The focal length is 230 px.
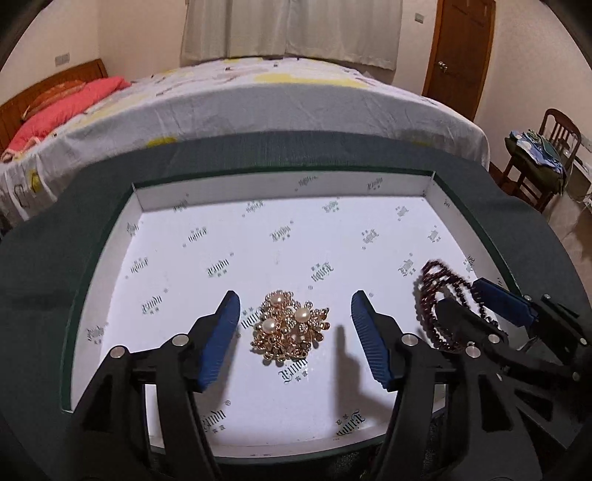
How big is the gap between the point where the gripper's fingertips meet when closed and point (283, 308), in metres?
0.012

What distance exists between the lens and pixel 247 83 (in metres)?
0.367

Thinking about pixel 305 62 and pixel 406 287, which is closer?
pixel 406 287

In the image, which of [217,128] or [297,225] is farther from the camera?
[217,128]

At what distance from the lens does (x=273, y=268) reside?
167mm

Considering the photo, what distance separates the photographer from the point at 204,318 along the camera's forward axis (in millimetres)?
90

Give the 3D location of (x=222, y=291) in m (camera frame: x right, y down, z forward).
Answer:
(-0.052, 0.036, 0.151)

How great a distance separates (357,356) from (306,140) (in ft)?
1.110

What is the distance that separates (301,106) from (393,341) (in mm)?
425

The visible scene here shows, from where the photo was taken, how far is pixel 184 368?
0.063 metres

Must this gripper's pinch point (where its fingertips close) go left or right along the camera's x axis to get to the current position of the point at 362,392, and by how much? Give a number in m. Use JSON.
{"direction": "right", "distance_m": 0.039}

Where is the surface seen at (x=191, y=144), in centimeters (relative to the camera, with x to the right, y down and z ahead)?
(-18.8, -16.9, 35.4)

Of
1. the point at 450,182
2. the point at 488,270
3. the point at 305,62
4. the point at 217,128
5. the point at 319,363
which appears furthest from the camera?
the point at 305,62

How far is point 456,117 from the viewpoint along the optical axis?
41.1 centimetres

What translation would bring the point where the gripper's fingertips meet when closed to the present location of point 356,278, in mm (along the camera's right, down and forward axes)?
(45, -6, 34)

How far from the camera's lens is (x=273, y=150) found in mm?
331

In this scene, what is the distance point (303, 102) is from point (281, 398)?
0.445 metres

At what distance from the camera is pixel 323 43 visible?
1.196 m

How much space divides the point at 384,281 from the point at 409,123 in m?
0.418

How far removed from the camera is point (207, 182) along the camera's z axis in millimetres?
197

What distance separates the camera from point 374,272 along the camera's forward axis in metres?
0.168

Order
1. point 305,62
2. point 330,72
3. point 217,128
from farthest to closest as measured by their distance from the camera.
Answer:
point 305,62
point 330,72
point 217,128

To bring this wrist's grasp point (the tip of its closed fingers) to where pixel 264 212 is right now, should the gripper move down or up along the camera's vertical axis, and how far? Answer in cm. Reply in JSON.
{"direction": "up", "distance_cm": 5.9}

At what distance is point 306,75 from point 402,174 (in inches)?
17.62

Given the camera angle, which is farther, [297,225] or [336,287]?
[297,225]

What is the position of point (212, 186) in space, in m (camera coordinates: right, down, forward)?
(-0.078, -0.049, 0.200)

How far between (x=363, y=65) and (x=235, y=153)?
1.758 metres
